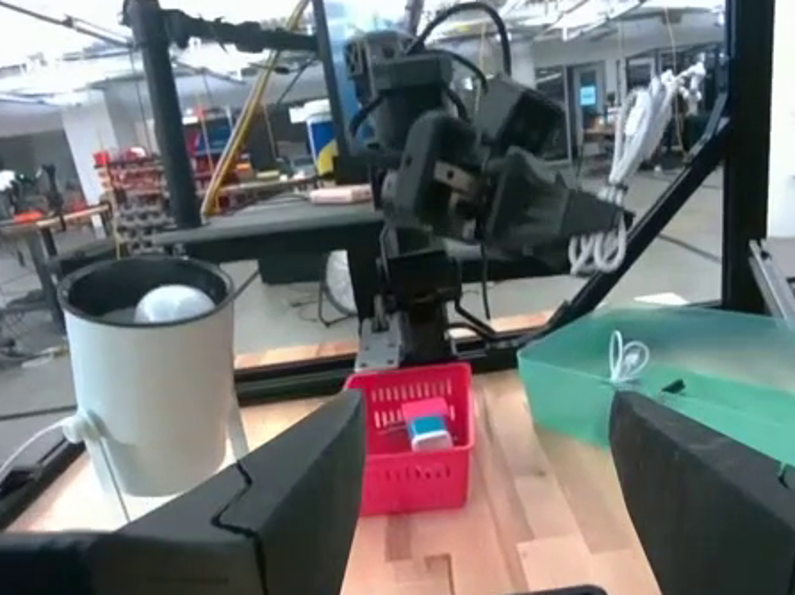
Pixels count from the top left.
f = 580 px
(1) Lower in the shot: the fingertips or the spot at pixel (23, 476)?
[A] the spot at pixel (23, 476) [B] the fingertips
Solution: A
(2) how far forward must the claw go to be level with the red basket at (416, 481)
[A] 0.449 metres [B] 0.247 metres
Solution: B
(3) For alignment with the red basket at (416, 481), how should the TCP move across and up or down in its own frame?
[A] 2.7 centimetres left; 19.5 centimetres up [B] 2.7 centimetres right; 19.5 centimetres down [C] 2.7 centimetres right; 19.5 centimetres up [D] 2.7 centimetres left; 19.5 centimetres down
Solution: D
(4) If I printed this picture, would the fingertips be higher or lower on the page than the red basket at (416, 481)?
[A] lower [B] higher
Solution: B
